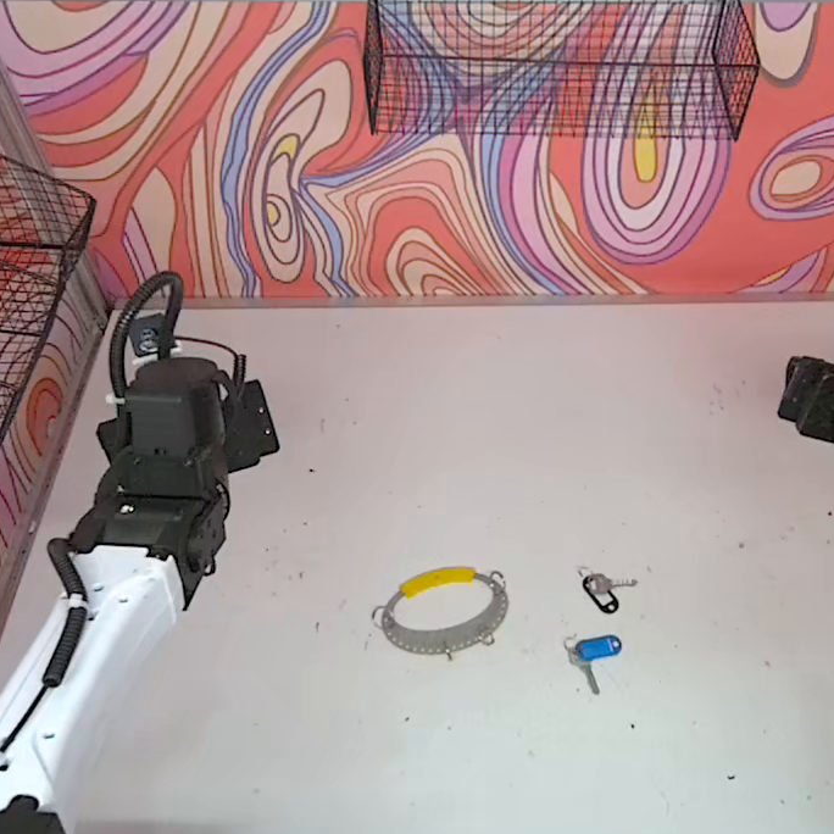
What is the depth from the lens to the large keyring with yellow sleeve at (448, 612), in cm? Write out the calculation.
Edges: (388, 637), (509, 587)
True span ~ 13.6 cm
Apparent span = sqrt((509 - 388)**2 + (637 - 587)**2) = 131 px
Focal length ~ 890 px
Depth = focal length * true span / apparent span = 890 * 13.6 / 131 = 92.4 cm
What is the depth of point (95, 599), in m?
0.53
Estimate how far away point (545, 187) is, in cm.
115.8
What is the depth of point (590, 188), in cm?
115.7
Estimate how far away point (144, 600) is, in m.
0.53
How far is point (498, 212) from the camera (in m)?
1.19
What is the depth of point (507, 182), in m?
1.15
